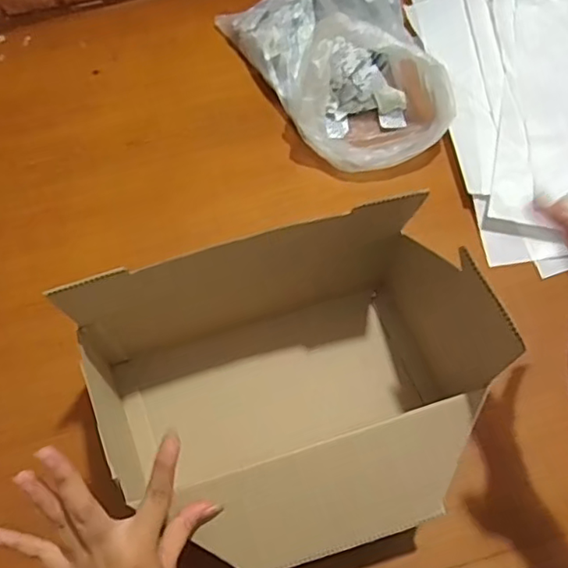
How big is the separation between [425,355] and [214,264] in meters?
0.220

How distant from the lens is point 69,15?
2.398 feet

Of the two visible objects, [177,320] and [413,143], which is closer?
[177,320]

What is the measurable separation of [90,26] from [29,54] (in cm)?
8.4

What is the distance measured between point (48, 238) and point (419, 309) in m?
0.388

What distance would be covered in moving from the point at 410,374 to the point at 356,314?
0.080 metres

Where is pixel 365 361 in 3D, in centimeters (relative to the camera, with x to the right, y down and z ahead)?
(7.6, 7.3, 53.5)

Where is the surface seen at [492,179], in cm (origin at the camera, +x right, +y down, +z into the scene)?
(21.3, -10.6, 60.0)

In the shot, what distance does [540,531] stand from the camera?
484mm

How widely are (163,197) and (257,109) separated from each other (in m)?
0.152

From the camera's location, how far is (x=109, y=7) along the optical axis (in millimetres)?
738

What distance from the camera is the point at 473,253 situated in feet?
1.940

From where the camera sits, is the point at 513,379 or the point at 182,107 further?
the point at 182,107

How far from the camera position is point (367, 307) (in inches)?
22.25

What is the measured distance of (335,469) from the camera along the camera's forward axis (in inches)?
16.18

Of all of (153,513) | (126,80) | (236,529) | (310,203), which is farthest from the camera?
(126,80)

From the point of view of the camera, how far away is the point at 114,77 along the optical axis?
2.215 feet

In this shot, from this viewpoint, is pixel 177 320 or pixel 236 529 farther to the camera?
pixel 177 320

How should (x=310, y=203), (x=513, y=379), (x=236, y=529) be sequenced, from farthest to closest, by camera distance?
(x=310, y=203), (x=513, y=379), (x=236, y=529)

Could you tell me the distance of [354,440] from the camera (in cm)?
41.8

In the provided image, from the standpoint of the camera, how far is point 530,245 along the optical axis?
1.881ft

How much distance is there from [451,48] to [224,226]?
1.129 feet

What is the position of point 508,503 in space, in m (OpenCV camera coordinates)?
(0.192, 0.188, 0.490)
